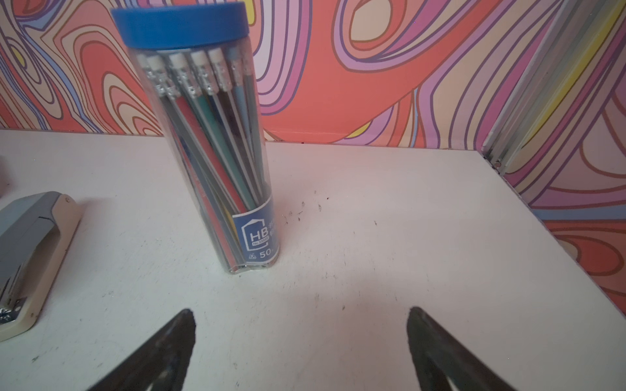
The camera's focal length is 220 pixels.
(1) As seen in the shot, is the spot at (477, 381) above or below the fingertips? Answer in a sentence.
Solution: In the shot, the spot at (477, 381) is below the fingertips.
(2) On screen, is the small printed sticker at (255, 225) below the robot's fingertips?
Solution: No.
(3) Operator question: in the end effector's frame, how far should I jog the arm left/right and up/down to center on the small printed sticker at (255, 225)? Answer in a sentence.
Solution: To line the gripper up with the small printed sticker at (255, 225) in its own frame, it should move 1.7 inches to the left and 0.9 inches down.
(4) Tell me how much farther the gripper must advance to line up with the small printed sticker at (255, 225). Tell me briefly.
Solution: Close to 4.0 inches.
